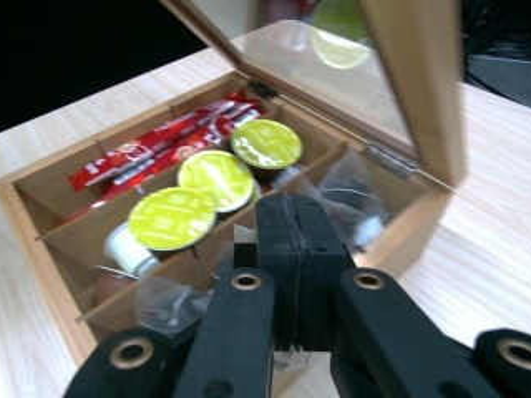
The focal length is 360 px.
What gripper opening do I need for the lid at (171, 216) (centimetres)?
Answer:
5
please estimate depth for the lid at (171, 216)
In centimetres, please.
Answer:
22
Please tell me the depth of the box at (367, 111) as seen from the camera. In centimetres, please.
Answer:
23
